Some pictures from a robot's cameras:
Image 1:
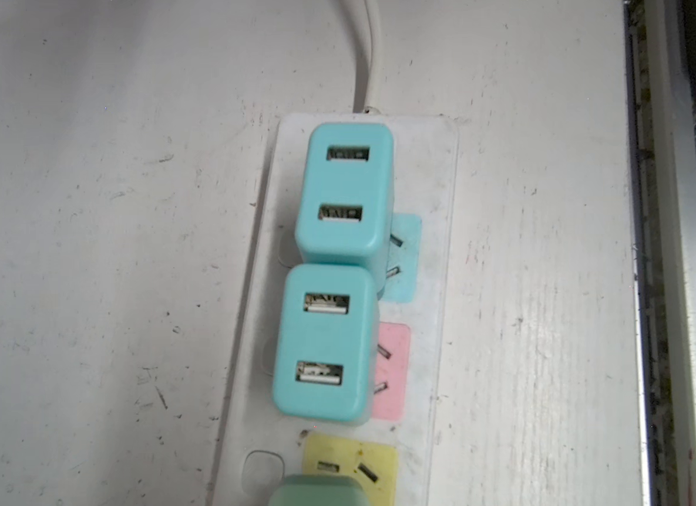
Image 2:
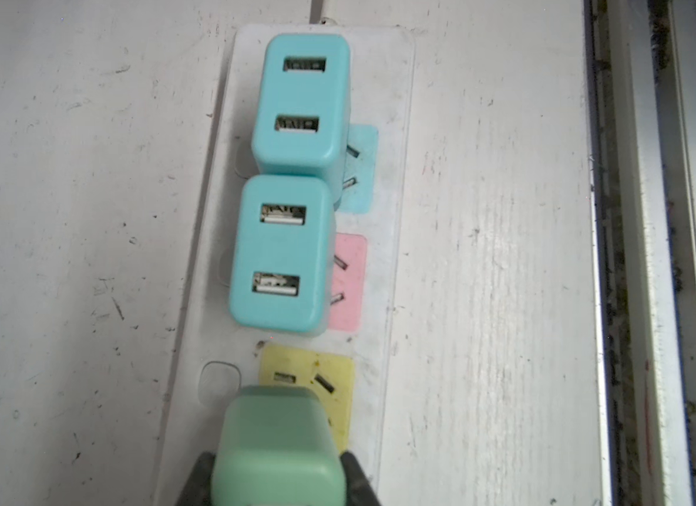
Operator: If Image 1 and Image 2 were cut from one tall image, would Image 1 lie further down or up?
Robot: up
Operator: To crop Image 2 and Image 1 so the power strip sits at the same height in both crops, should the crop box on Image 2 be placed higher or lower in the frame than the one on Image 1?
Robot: higher
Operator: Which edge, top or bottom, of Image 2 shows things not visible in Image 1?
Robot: bottom
